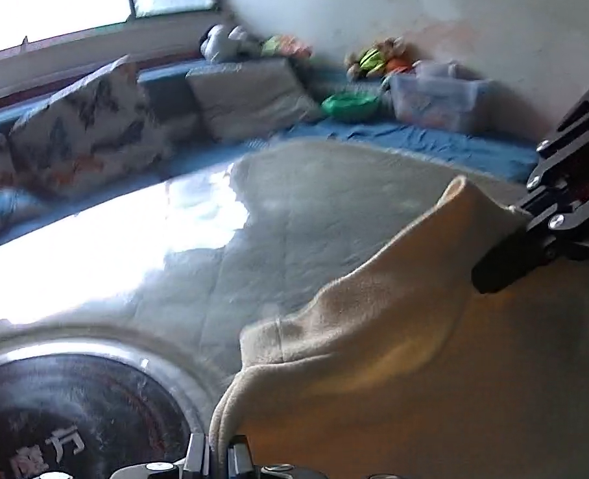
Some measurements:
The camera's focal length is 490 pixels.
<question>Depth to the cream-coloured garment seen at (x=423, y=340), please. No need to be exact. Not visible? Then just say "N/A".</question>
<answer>201 mm</answer>
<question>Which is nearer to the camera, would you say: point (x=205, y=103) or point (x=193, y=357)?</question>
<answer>point (x=193, y=357)</answer>
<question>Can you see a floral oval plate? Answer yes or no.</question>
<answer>no</answer>
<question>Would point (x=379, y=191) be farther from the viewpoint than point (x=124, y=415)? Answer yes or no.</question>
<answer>yes</answer>
